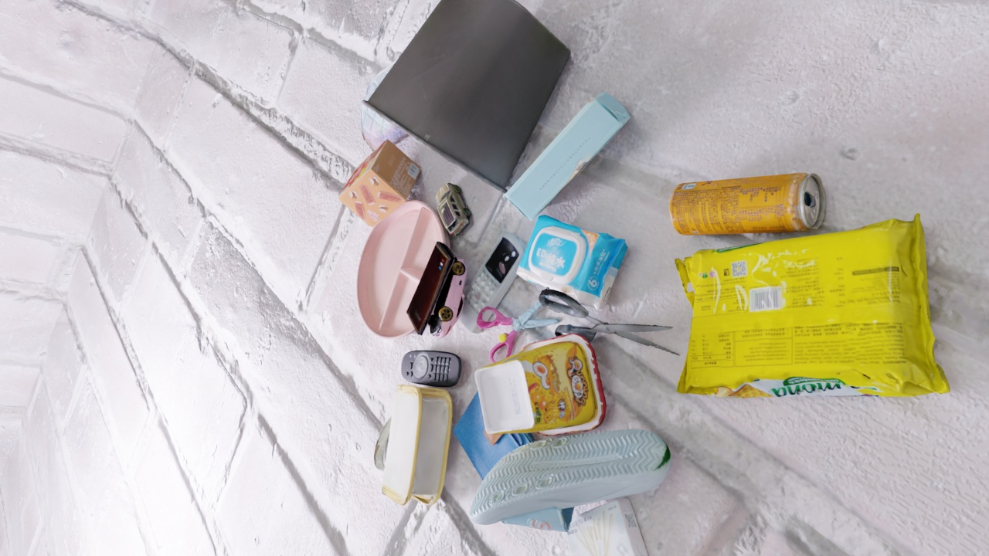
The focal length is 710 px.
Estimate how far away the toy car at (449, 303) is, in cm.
101.3
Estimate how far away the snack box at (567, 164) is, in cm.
90.0
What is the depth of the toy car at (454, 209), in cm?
108.6
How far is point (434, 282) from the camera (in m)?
1.02
